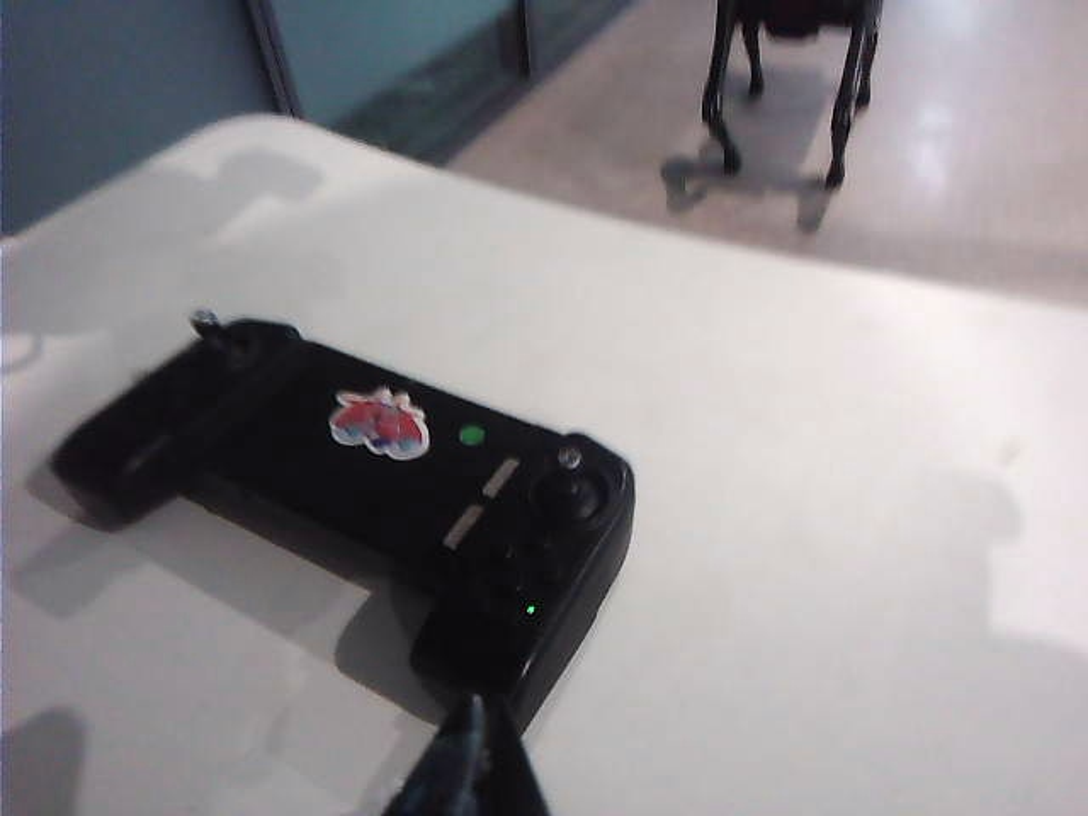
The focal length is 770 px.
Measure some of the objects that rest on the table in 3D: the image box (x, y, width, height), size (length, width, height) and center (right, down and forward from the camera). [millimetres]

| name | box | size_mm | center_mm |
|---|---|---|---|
| black game controller | [53, 313, 581, 416] | [209, 105, 42] | [-72, 33, 301] |

